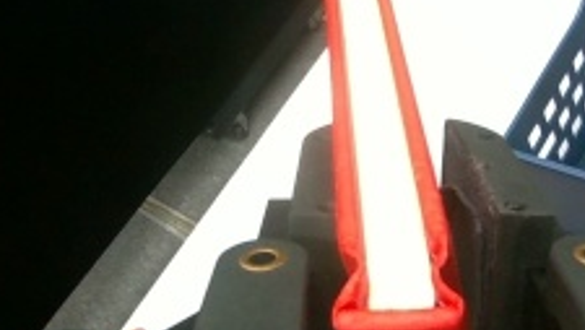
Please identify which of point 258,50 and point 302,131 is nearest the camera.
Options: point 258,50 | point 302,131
point 302,131
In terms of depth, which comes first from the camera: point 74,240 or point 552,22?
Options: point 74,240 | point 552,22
point 552,22
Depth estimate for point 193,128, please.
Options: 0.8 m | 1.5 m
1.5 m
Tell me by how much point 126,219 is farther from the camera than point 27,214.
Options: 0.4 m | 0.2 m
0.2 m
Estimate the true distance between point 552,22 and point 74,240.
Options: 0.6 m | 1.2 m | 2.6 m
1.2 m
